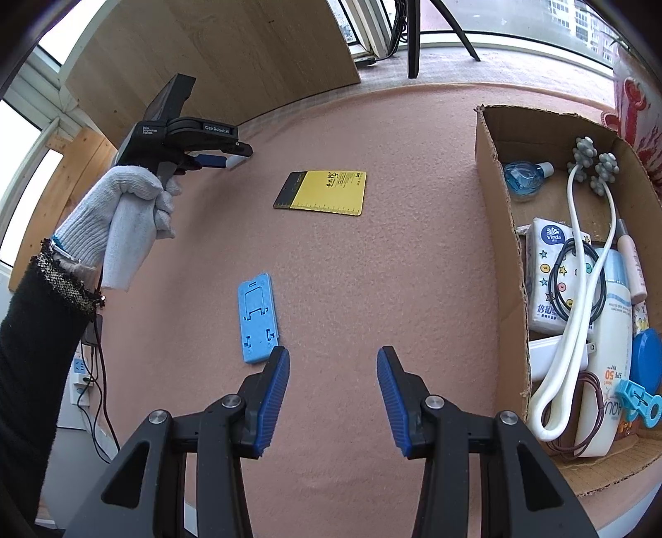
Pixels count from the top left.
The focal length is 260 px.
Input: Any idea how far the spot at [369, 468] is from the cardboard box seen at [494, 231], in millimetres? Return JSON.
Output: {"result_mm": 189}
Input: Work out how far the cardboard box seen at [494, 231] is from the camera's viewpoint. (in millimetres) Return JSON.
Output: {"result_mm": 152}
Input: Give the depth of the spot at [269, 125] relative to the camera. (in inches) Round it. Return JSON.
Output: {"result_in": 13}
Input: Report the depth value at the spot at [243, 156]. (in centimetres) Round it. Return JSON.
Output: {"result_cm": 31}
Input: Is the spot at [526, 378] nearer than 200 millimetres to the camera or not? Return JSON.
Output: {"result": true}
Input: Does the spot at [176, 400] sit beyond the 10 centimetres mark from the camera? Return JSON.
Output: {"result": true}
